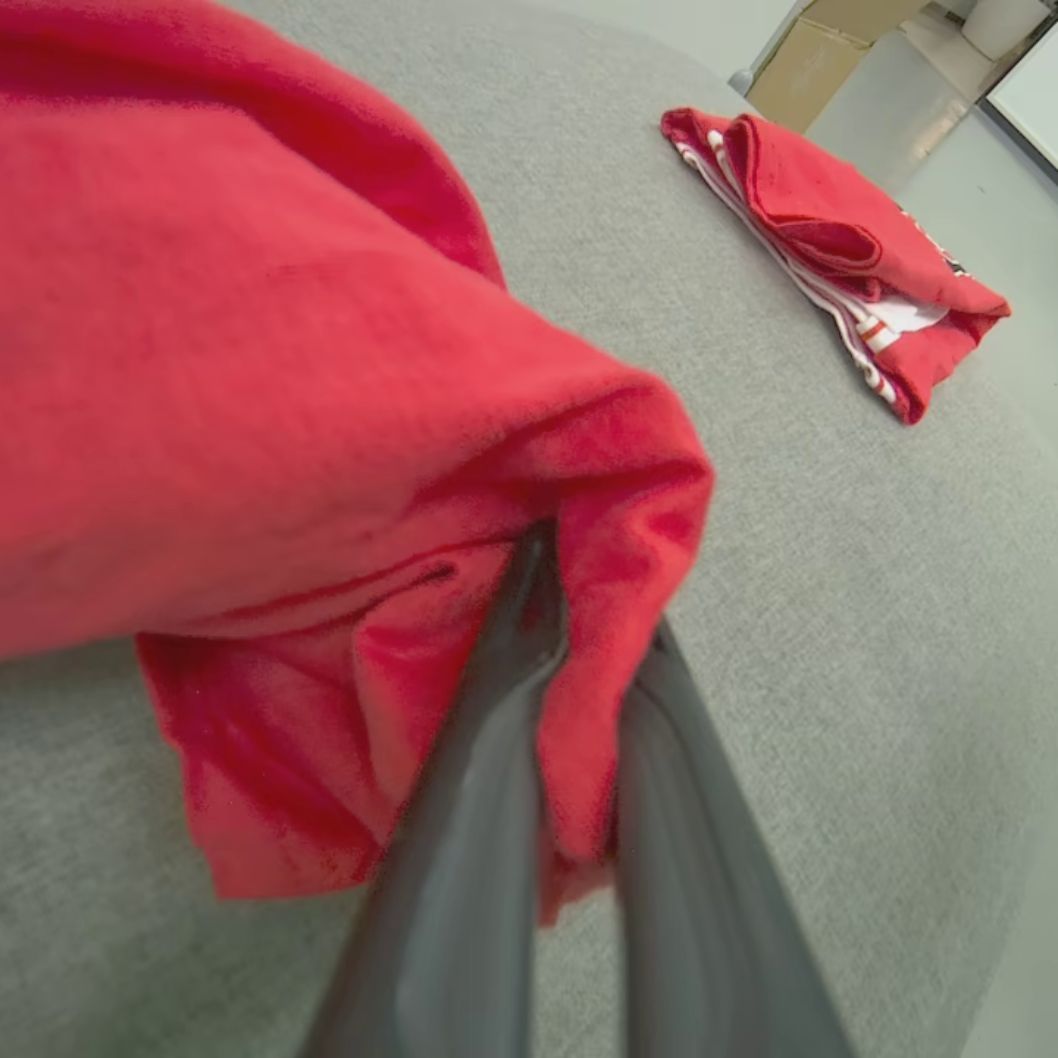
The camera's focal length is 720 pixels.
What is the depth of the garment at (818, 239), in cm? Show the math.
True size ≈ 19.2 cm
Edge pixels: (674, 110), (958, 364)
Size in pixels = √((958 - 674)² + (364 - 110)²) = 381 px
Distance from the camera = focal length × true size / size in pixels = 720 × 19.2 / 381 = 36.3 cm
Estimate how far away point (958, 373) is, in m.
0.397
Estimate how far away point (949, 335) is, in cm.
38.1
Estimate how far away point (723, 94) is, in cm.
48.5
